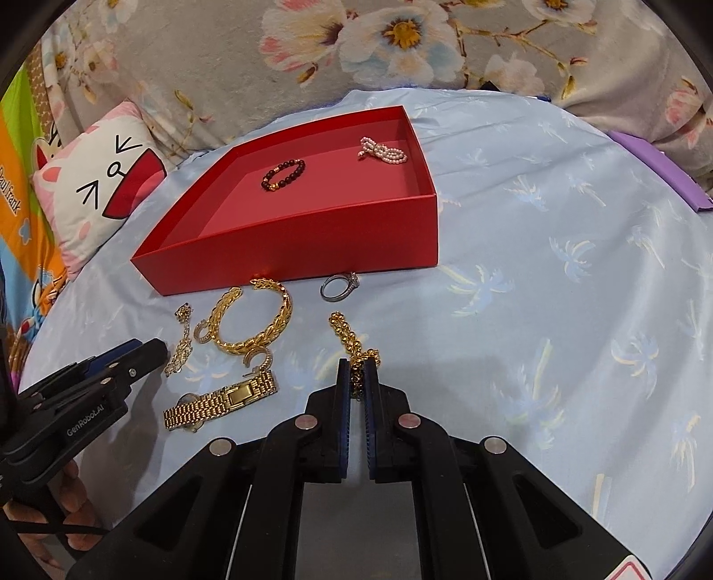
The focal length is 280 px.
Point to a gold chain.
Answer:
[351, 341]

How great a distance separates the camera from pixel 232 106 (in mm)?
447

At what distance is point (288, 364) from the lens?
14.4cm

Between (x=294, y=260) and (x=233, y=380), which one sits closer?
(x=233, y=380)

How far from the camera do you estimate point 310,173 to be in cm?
29.6

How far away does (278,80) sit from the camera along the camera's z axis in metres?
0.40

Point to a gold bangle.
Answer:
[253,319]

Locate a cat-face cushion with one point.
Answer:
(103, 183)

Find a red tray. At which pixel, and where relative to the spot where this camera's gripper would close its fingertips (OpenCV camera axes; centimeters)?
(311, 241), offset (-2.9, -7.1, 2.9)

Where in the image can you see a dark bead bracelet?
(282,174)

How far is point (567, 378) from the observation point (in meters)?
0.10

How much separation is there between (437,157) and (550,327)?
0.22 m

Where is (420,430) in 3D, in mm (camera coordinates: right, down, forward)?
(18, 37, 71)

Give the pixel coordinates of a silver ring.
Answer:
[339,285]

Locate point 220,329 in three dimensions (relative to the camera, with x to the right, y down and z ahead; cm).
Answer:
(-9.4, 1.9, 17.1)

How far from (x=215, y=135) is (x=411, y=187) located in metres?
0.56

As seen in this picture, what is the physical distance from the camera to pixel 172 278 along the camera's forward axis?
0.620ft

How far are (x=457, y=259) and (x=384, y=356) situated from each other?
8.0 cm

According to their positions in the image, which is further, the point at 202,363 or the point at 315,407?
the point at 202,363

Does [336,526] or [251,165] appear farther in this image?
[251,165]

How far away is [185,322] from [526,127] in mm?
457

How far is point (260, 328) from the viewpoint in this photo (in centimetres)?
16.3

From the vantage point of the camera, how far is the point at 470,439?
0.10m
